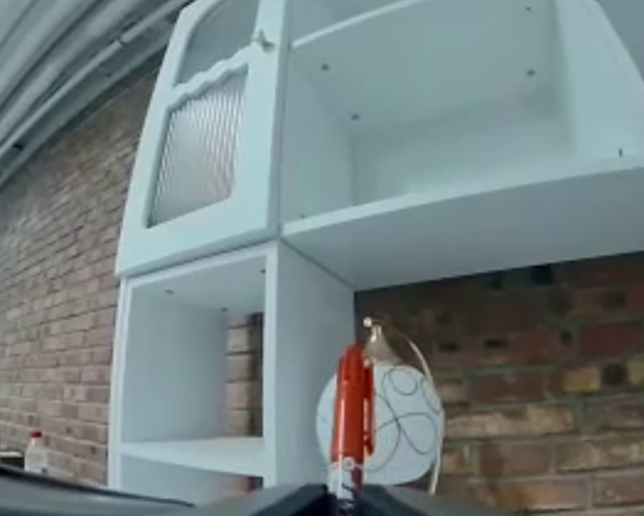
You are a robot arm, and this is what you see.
Say which is nearer to the lens: the spot at pixel 632,246 or the spot at pixel 84,74.

The spot at pixel 632,246

checking depth order, the spot at pixel 323,40 or the red pen nearer the camera?

The red pen

